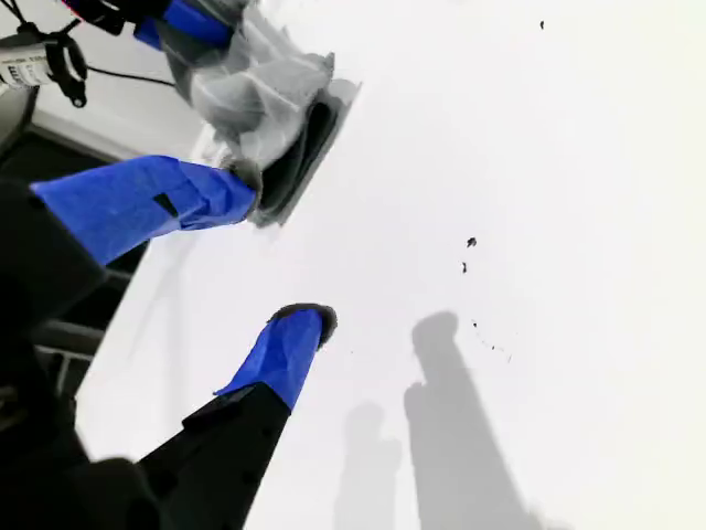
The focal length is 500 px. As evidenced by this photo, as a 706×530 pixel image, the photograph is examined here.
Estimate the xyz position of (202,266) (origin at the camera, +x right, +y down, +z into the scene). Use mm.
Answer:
(-117, 2, 377)

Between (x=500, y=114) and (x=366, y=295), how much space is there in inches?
3.05

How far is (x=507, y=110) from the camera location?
0.15 metres

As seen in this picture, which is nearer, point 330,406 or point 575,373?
point 575,373

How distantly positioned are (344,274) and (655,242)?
119 millimetres

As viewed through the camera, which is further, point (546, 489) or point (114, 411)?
point (114, 411)

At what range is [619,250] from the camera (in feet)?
0.37

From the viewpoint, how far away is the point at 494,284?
0.454 ft

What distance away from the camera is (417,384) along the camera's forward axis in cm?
15.0

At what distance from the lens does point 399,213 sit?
0.19m

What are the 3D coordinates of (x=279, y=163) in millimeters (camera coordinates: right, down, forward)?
(-44, -57, 284)

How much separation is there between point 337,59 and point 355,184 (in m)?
0.11

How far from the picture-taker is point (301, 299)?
0.23 metres

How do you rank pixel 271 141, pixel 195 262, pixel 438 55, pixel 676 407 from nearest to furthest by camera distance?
pixel 676 407
pixel 438 55
pixel 271 141
pixel 195 262

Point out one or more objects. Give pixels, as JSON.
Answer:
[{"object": "towel", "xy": [270, 110]}]

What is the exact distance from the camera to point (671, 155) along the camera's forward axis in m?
0.11

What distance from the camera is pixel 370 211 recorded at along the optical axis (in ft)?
0.67

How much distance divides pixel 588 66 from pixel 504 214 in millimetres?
44
